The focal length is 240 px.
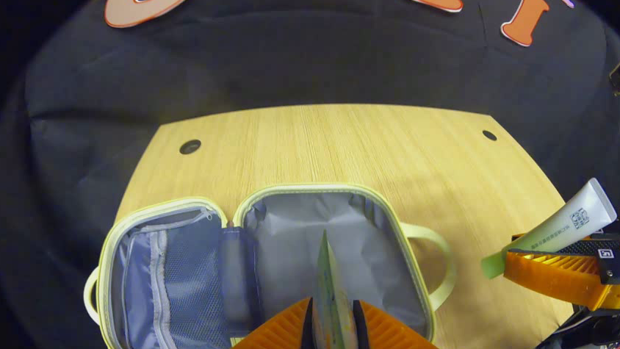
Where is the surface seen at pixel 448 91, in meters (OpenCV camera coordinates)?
(0.402, -0.302, 0.582)

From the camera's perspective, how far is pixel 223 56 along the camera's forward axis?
445 mm

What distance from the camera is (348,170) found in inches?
18.29

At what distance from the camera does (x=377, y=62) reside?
0.504 metres

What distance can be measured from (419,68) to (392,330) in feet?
2.113

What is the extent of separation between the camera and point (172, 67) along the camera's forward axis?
1.423ft

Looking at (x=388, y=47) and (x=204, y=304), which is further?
(x=388, y=47)

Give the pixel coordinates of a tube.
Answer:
(334, 309)

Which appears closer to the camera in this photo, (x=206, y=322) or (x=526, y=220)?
(x=206, y=322)

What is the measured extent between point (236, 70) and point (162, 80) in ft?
0.626

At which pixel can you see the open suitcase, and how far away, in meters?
(262, 272), 0.304 meters

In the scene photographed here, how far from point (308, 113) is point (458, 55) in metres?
0.452

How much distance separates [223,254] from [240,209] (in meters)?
0.075

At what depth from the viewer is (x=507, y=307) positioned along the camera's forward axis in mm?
241

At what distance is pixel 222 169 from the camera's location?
1.492ft

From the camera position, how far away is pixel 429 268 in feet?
1.022

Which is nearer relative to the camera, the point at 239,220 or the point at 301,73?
the point at 239,220

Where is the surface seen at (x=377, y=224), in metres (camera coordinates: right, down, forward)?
(0.105, 0.087, 0.345)

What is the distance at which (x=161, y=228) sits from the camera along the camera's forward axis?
1.021 ft
